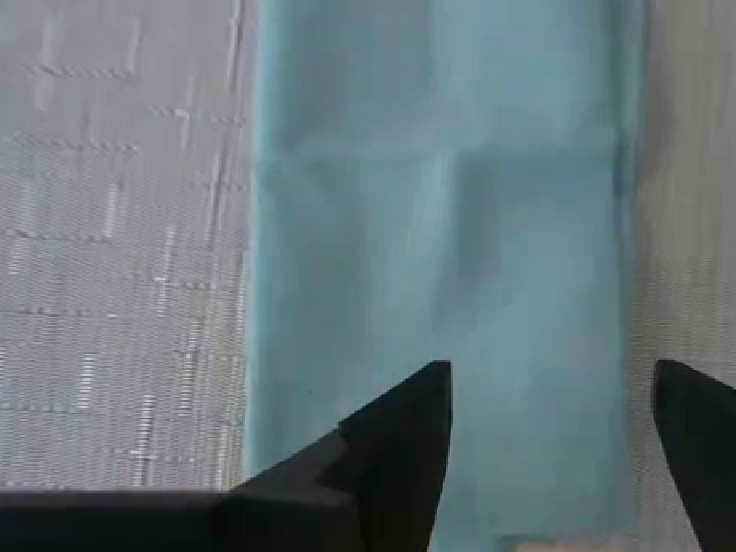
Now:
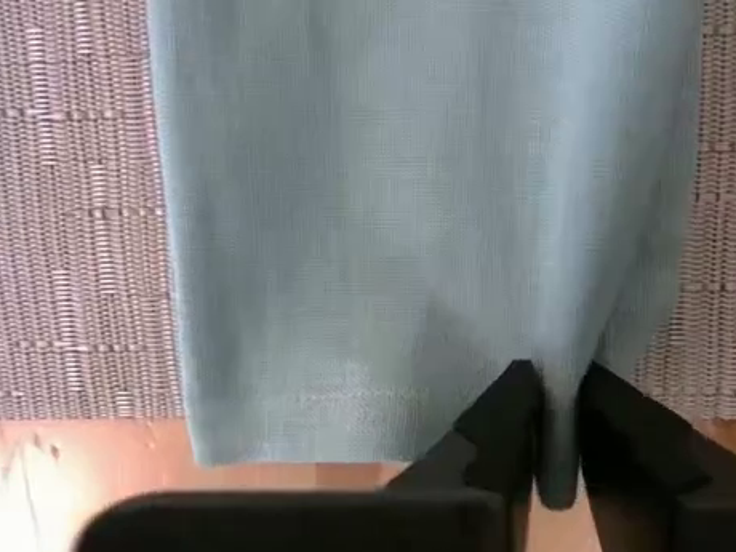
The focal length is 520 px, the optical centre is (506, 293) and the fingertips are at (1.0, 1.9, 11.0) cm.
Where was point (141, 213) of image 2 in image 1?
[222, 359]
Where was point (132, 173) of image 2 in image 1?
[221, 329]
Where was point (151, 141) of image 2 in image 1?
[240, 309]
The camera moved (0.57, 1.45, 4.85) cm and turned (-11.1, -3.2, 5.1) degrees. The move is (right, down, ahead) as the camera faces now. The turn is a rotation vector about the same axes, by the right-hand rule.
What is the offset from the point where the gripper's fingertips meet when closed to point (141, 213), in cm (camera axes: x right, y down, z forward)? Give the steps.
In image 1: (222, 359)
Lens distortion: small
Corrected for the turn = (222, 359) rotated by (11.1, 3.2, -5.1) degrees = (263, 280)
Shift in x = 263 - 141 = 122 px
Pixels from centre = 263 - 506 = -243 px
Depth = (focal length · move right - pixels from centre · move ahead) / shift = (520 · 0.57 - (-243) · 4.85) / 122 = (296.4 - (-1178.55)) / 122 = 1474.95 / 122 = 12.1 cm
Right of the camera = (x - centre x) · depth / focal length = (141 - 506) · 12.1 / 520 = -8.5 cm
Down from the camera = (y - centre y) · depth / focal length = (213 - 293) · 12.1 / 520 = -1.9 cm
Offset = (right, down, depth) - fingertips = (-8.5, -1.9, 12.1) - (1.0, 1.9, 11.0) = (-9.5, -3.8, 1.1) cm
If I closed now, would that point be between the fingertips? no
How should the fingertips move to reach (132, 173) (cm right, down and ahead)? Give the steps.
In image 1: (221, 329)
Lens distortion: small
Corrected for the turn = (221, 329) rotated by (11.1, 3.2, -5.1) degrees = (257, 252)
Shift in x = 257 - 132 = 125 px
Pixels from centre = 257 - 506 = -249 px
Depth = (focal length · move right - pixels from centre · move ahead) / shift = (520 · 0.57 - (-249) · 4.85) / 125 = (296.4 - (-1207.65)) / 125 = 1504.05 / 125 = 12.0 cm
Right of the camera = (x - centre x) · depth / focal length = (132 - 506) · 12.0 / 520 = -8.6 cm
Down from the camera = (y - centre y) · depth / focal length = (173 - 293) · 12.0 / 520 = -2.8 cm
Offset = (right, down, depth) - fingertips = (-8.6, -2.8, 12.0) - (1.0, 1.9, 11.0) = (-9.6, -4.7, 1.0) cm
If I closed now, would that point be between the fingertips? no
